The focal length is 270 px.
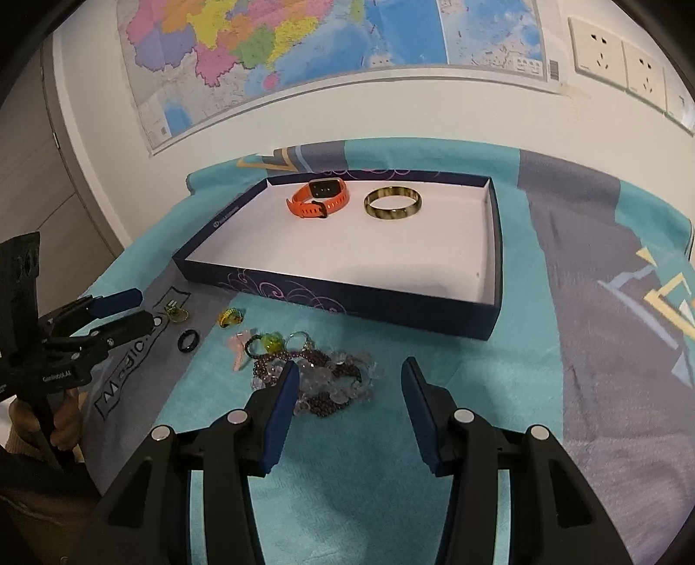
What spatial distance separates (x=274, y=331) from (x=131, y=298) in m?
0.16

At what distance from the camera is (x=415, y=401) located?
3.64 inches

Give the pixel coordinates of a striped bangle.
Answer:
(393, 203)

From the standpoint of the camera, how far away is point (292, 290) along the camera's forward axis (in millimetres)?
181

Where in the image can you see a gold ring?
[176,314]

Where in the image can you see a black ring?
(188, 340)

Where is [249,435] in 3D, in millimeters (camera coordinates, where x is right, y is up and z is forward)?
(-30, -41, 70)

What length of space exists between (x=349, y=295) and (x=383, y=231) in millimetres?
102

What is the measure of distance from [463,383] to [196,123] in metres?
0.65

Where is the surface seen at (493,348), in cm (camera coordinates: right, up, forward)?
(8.6, -2.9, 14.0)

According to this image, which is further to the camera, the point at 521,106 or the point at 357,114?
the point at 357,114

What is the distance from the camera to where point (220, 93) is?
349mm

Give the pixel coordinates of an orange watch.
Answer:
[319,198]

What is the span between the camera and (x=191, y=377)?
0.17 metres

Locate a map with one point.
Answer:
[304,44]

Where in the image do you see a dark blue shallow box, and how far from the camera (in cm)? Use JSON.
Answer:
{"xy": [339, 300], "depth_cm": 16.9}

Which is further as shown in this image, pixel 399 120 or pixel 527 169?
pixel 399 120

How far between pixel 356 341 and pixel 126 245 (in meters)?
1.50

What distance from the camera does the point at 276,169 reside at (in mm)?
425

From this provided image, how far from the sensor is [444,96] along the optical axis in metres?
0.26

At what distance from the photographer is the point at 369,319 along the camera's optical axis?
0.569 feet

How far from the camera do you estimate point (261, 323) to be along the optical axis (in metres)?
0.19

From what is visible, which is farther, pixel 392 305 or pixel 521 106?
pixel 521 106
